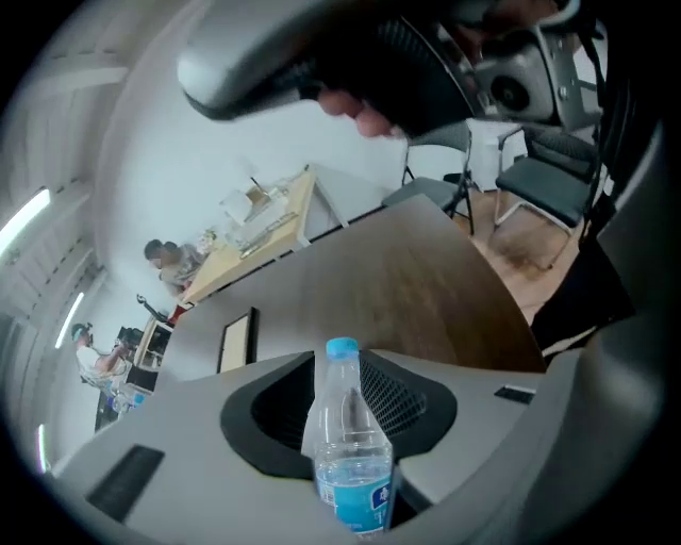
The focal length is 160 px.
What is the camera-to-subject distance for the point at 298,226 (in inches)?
21.11

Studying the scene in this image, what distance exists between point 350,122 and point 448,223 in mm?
1384

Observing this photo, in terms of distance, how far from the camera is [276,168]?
125.0 centimetres

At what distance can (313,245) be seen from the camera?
0.360 meters

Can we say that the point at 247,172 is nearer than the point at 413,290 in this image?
No

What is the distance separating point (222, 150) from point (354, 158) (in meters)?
1.190

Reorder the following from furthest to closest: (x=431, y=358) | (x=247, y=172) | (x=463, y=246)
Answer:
(x=247, y=172)
(x=463, y=246)
(x=431, y=358)

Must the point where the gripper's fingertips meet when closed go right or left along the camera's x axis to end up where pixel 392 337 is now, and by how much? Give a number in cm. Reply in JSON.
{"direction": "right", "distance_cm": 5.3}

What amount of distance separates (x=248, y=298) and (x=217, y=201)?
65.58 inches

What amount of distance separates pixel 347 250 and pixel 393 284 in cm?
11.7

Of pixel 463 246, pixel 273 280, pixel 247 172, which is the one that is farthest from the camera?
pixel 247 172

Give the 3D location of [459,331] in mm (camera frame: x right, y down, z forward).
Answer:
(123, 64, 134)

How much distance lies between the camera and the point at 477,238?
3.134 ft

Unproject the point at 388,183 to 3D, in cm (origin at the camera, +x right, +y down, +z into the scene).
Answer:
(49.0, -82.2, 139.7)

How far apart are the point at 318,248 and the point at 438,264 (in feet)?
0.773

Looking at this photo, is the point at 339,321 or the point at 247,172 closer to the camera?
the point at 339,321

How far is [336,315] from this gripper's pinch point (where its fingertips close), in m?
0.111

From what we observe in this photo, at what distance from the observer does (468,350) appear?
119 millimetres

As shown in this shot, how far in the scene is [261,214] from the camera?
596mm

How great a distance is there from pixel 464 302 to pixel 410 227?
152 mm

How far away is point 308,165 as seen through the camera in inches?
46.10

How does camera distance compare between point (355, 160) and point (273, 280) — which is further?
point (355, 160)

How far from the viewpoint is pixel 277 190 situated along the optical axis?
682mm

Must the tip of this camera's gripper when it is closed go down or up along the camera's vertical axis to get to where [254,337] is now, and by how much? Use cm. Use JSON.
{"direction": "down", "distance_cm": 7.9}

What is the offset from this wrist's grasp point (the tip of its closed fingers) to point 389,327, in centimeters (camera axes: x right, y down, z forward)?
(5.2, 1.5, 6.5)

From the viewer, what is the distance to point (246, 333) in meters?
0.271

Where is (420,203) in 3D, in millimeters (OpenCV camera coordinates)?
(160, -125, 276)
